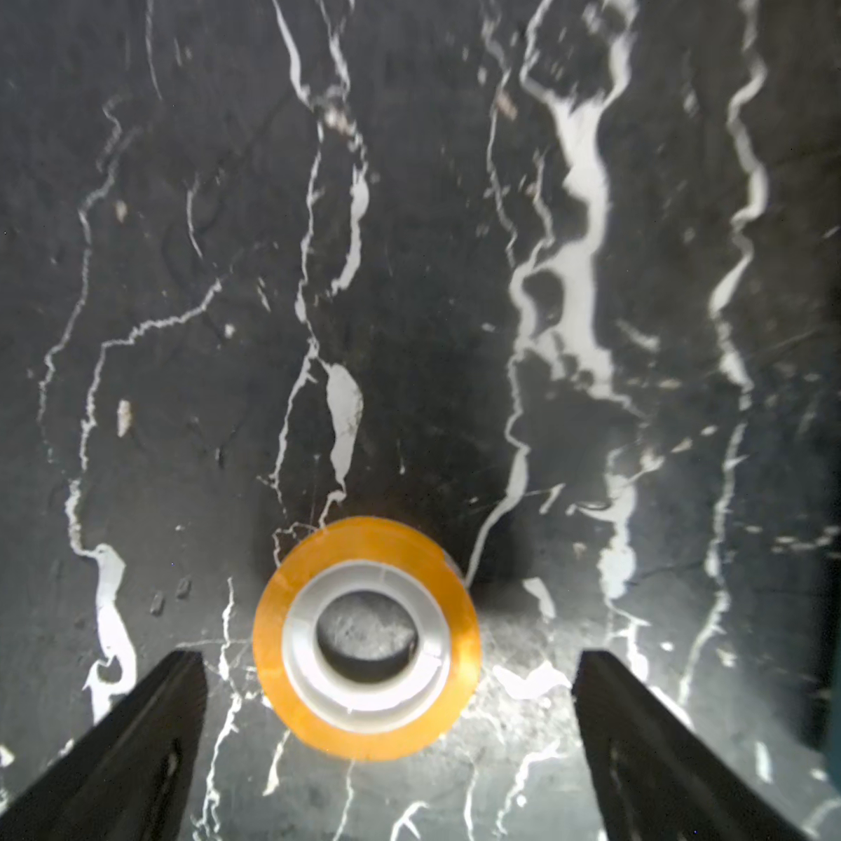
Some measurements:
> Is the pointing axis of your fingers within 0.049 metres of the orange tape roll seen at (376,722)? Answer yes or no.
yes
